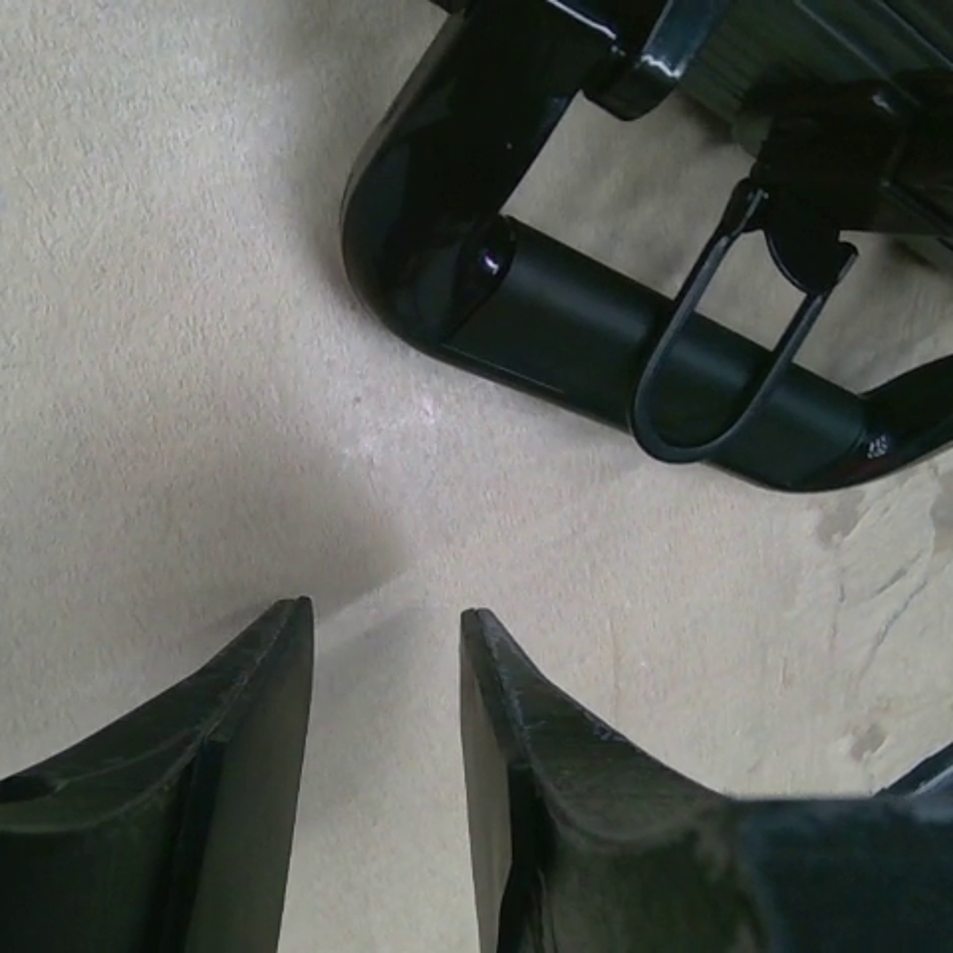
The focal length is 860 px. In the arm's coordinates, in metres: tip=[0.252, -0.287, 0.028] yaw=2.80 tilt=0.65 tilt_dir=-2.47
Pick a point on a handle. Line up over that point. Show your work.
Handle: at (588, 318)
Spot straight below the gripper: (353, 581)
Error right in the image ≈ 0.033 m
Error up in the image ≈ 0.052 m
Image right, in the arm's axes = (cos(yaw), sin(yaw)) = (cos(2.80), sin(2.80)) = (-0.942, 0.335)
Image up, in the arm's axes = (-sin(yaw), cos(yaw)) = (-0.335, -0.942)
Move = error right × image right + error up × image up = 0.033 × (-0.942, 0.335) + 0.052 × (-0.335, -0.942) = (-0.049, -0.038) m
Target = tip + move = (0.252, -0.287) + (-0.049, -0.038) = (0.203, -0.325) m
Distance to move = √((-0.049)² + (-0.038)²) = 0.062 m
Lined up to begin with (within 0.02 m)? 0.062 ≥ 0.02, so no
